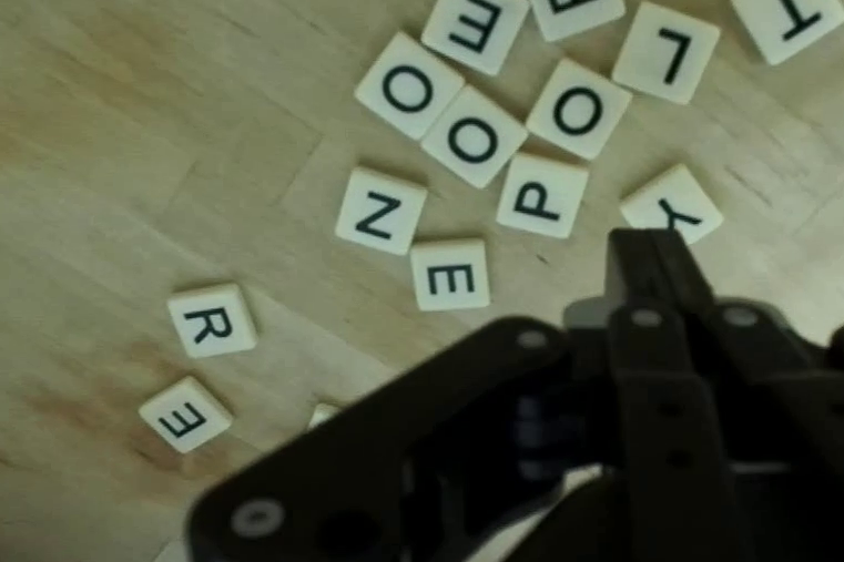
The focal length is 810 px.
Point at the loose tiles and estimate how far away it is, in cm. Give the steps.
Position in the image: (473, 136)
Edge pixels: (451, 170), (498, 106)
Apparent size = √((498 - 451)² + (170 - 106)²) = 79 px
Physical size ≈ 1.9 cm
Depth = focal length · physical size / apparent size = 810 · 1.9 / 79 = 19.5 cm
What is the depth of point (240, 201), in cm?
19.9
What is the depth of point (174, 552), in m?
0.08
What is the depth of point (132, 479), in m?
0.24
